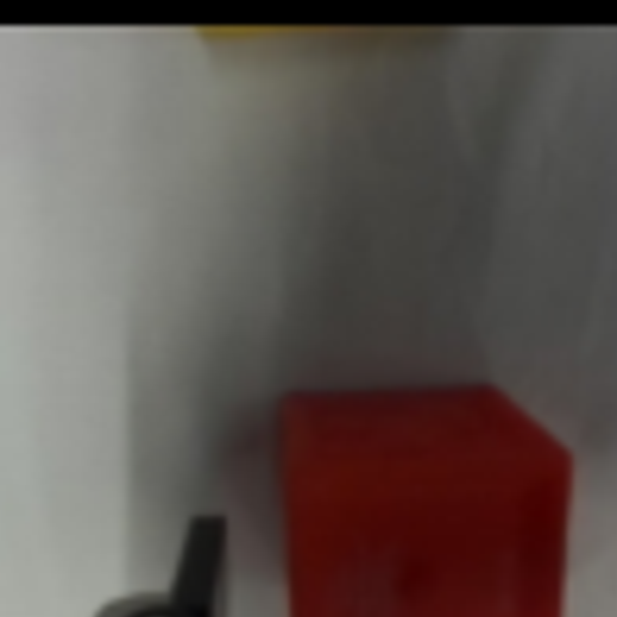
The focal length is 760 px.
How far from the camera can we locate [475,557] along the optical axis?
0.475 feet

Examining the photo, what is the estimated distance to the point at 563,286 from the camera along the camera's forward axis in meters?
0.190

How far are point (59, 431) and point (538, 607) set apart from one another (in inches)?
4.81

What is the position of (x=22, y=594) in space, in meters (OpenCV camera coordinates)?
(-0.078, 0.078, 0.197)

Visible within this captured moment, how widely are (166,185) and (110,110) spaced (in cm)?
2.0

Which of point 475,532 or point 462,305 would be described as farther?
point 462,305

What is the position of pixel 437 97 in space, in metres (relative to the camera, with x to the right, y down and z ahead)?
(0.029, -0.047, 0.184)

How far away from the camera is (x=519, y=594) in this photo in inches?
5.75

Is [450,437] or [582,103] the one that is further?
[582,103]

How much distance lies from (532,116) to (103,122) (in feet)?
0.322

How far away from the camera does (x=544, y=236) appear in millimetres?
188

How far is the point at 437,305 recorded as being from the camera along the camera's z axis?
0.190m

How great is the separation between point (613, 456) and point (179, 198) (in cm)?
12.7

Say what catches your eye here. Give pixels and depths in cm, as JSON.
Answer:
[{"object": "small red-orange cube", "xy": [424, 544], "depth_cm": 14.4}]

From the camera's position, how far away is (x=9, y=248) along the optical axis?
186 millimetres

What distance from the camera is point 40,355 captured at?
0.620ft

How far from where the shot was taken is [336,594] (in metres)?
0.145
